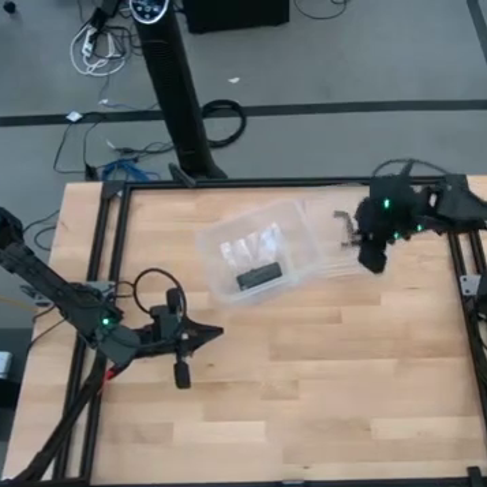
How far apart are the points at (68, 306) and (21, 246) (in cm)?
13.0
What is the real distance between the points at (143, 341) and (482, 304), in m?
0.697
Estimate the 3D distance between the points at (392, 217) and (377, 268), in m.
0.105
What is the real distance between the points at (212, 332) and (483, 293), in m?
0.568
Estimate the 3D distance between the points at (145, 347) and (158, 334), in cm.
5.3
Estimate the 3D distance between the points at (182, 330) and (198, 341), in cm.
4.1
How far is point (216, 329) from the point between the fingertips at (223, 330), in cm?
1.5
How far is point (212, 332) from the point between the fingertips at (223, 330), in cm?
2.2
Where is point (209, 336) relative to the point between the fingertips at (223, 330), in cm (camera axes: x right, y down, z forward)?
-2.4, 0.7, -1.9
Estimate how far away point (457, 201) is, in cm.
75.5
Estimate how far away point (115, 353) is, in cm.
71.3
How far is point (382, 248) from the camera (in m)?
0.909
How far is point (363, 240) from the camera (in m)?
0.909
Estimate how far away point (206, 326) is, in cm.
84.4
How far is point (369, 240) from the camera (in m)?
0.908
